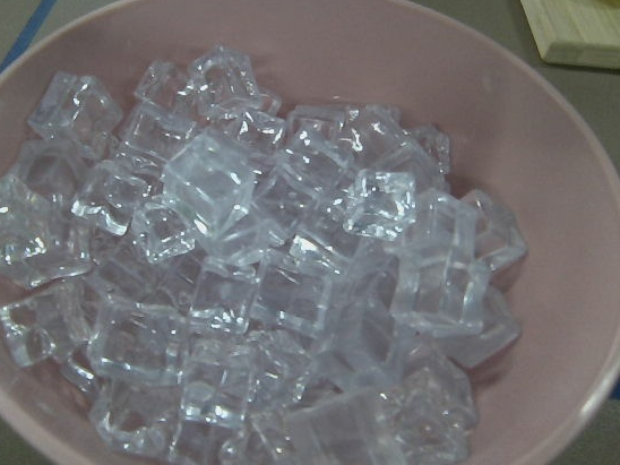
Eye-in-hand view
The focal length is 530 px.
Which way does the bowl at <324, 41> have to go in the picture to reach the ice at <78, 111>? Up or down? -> down
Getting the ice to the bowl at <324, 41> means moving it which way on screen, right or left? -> right
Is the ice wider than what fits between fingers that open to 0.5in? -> yep
